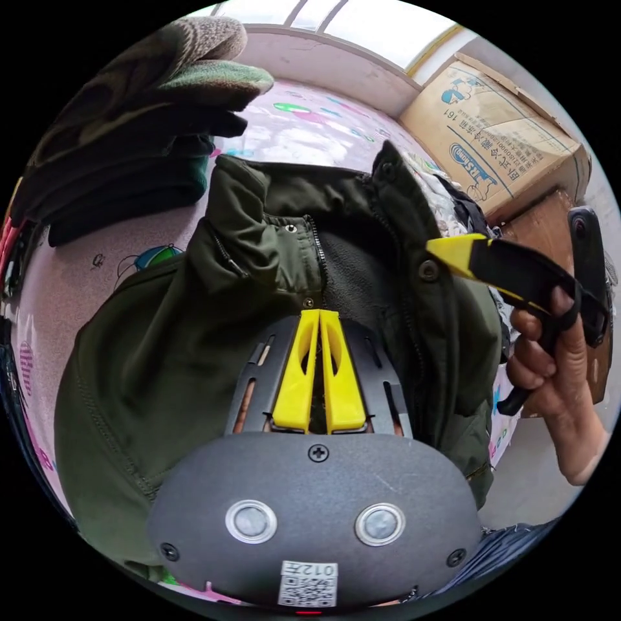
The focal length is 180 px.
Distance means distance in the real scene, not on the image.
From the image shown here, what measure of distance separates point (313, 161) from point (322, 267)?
0.295 meters

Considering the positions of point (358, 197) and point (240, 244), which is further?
point (358, 197)

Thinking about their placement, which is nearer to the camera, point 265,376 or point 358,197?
point 265,376

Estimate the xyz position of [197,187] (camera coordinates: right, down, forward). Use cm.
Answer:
(-14.3, -15.5, 16.3)

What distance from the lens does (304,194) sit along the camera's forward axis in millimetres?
201

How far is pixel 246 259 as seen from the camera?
12.3 centimetres

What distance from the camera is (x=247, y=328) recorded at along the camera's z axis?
14.9cm

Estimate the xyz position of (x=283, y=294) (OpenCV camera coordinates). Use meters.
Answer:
(-0.028, -0.018, 0.159)

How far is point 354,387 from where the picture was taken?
2.89 inches

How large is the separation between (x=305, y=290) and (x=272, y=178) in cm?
14.8

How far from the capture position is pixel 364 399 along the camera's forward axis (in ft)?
0.225

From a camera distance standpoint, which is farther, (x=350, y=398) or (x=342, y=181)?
(x=342, y=181)

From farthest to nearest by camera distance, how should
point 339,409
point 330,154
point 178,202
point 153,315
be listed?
1. point 330,154
2. point 178,202
3. point 153,315
4. point 339,409

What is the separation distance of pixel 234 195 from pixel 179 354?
0.439 feet

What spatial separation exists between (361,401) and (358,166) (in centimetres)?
49.5

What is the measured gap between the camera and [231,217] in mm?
113

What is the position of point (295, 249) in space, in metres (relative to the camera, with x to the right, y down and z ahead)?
(-0.020, -0.067, 0.179)

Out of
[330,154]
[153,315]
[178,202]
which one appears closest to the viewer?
[153,315]

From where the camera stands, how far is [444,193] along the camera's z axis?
19.10 inches

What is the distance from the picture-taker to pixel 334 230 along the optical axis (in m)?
0.203

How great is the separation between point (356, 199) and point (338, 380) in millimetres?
224

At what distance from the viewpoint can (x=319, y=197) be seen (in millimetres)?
210

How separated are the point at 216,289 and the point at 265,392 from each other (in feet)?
0.274
